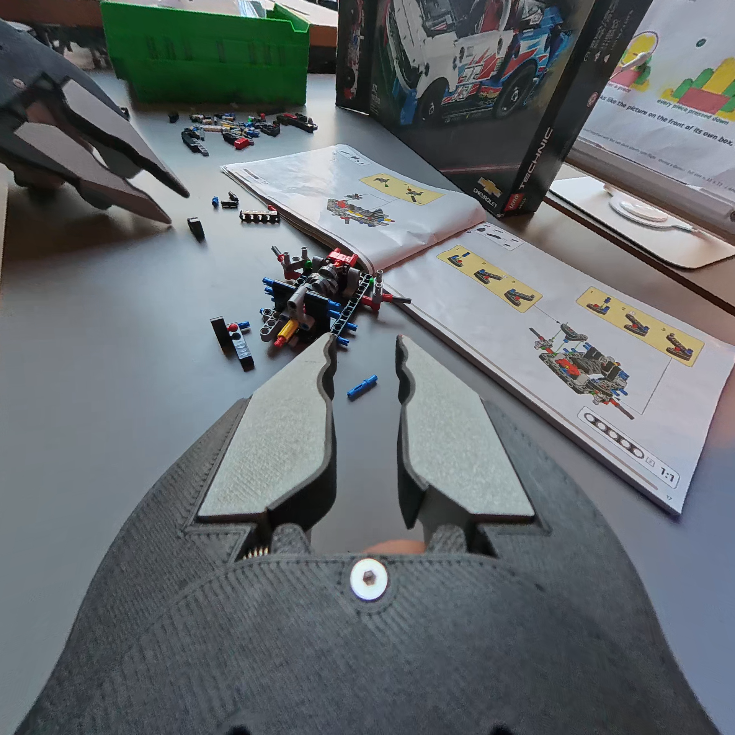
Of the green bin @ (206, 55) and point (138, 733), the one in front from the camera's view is point (138, 733).
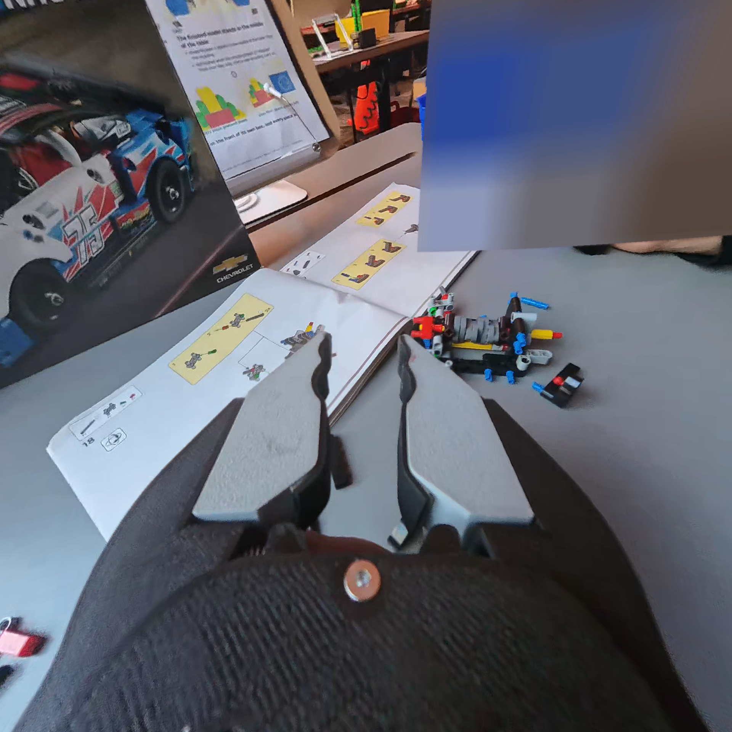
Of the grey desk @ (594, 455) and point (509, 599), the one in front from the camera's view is point (509, 599).
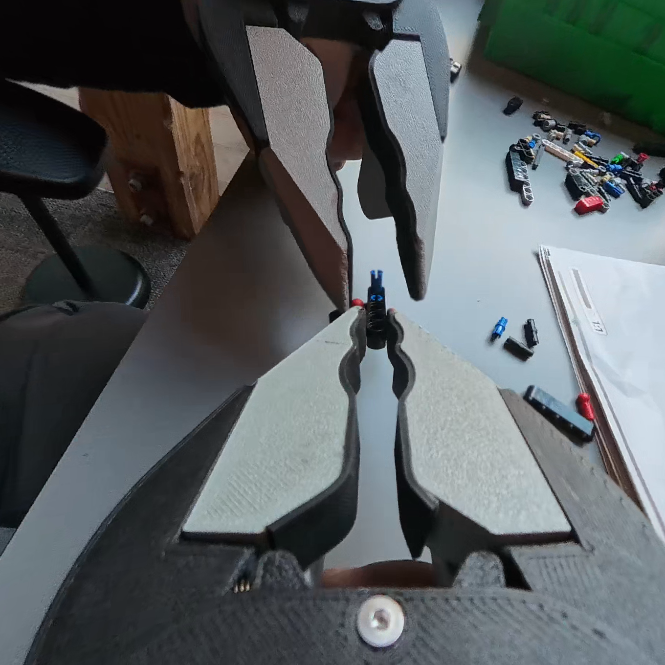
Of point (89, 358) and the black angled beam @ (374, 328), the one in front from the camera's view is the black angled beam @ (374, 328).
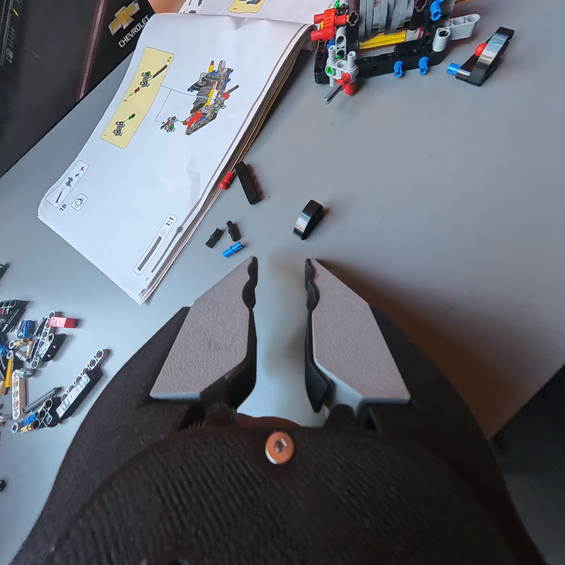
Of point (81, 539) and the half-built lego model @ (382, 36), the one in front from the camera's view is point (81, 539).
